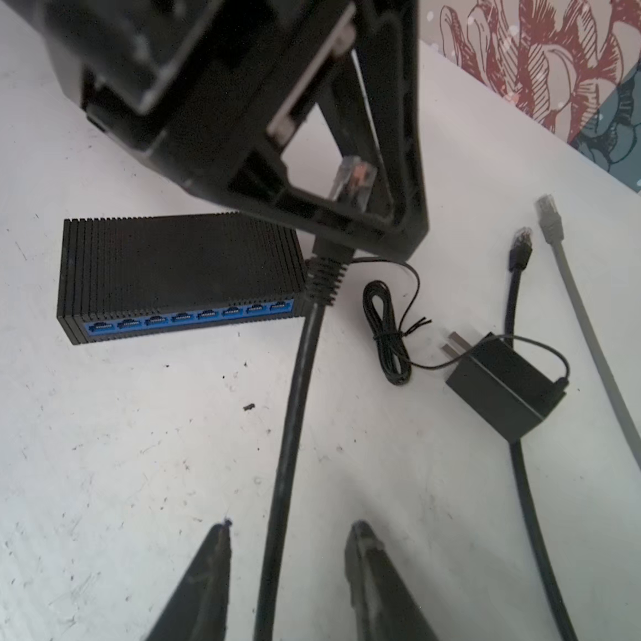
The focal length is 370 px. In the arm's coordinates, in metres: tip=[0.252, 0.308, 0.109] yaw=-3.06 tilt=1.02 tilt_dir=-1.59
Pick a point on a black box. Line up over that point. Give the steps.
Black box: at (186, 271)
Spot straight below the gripper: (285, 540)
Offset right in the picture ≈ -0.047 m
Offset up in the picture ≈ 0.134 m
Picture right, in the arm's axes = (cos(yaw), sin(yaw)) = (cos(-3.06), sin(-3.06)) = (-0.997, -0.082)
Picture up, in the arm's axes = (-sin(yaw), cos(yaw)) = (0.082, -0.997)
Move = offset right · picture right + offset up · picture up = -0.047 · (-0.997, -0.082) + 0.134 · (0.082, -0.997) = (0.058, -0.130) m
Target = tip + move = (0.252, 0.308) + (0.058, -0.130) = (0.310, 0.178) m
Length of the move = √(0.058² + (-0.130)²) = 0.142 m
Already lined up (within 0.02 m)? 0.142 ≥ 0.02, so no
